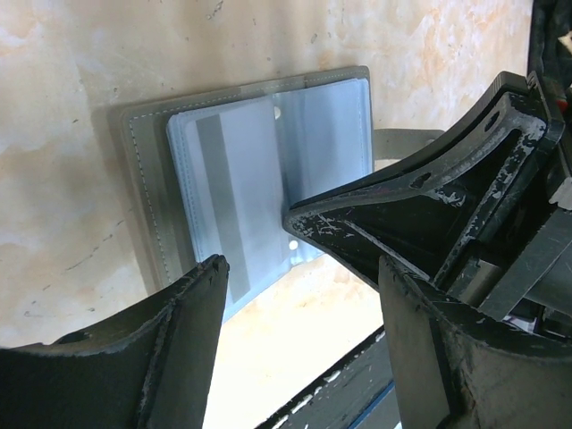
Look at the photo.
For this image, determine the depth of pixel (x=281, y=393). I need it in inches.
Depth: 9.7 inches.
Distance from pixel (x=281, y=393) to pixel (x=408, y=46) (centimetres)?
It comes to 25.2 centimetres.
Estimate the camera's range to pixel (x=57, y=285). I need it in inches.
Somewhere near 5.6 inches.
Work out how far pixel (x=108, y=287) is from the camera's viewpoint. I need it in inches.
Estimated at 6.1 inches.
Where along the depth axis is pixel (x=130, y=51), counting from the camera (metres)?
It's roughly 0.144 metres from the lens.
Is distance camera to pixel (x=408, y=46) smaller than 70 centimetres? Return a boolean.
True
